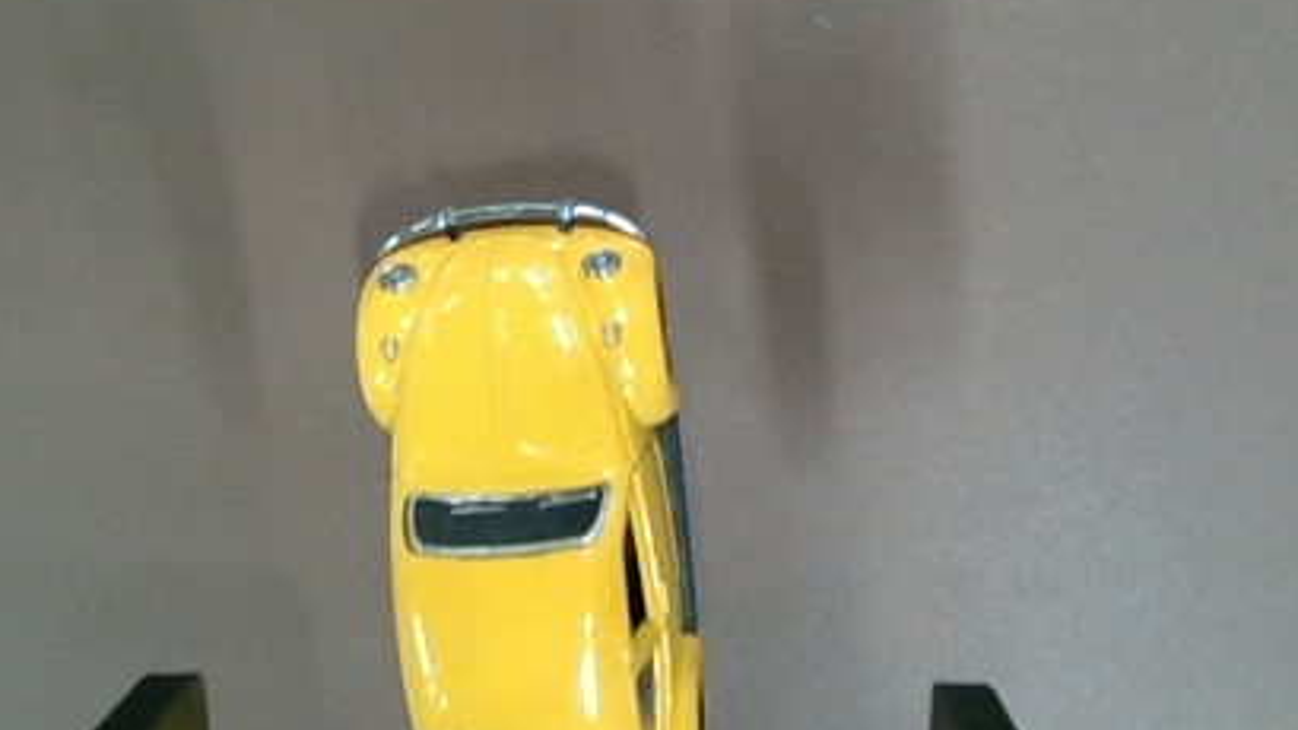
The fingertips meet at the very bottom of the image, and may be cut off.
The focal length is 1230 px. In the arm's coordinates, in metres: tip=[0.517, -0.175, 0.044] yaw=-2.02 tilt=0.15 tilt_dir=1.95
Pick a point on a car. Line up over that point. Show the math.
Car: at (525, 544)
Spot straight below the gripper: (592, 664)
Offset right in the image ≈ -0.010 m
Offset up in the image ≈ 0.018 m
Image right, in the arm's axes = (cos(yaw), sin(yaw)) = (cos(-2.02), sin(-2.02)) = (-0.434, -0.901)
Image up, in the arm's axes = (-sin(yaw), cos(yaw)) = (0.901, -0.434)
Move = offset right × image right + offset up × image up = -0.010 × (-0.434, -0.901) + 0.018 × (0.901, -0.434) = (0.021, 0.001) m
Target = tip + move = (0.517, -0.175) + (0.021, 0.001) = (0.538, -0.174) m
Length of the move = √(0.021² + 0.001²) = 0.021 m
Lined up to begin with (within 0.02 m)? 0.021 ≥ 0.02, so no
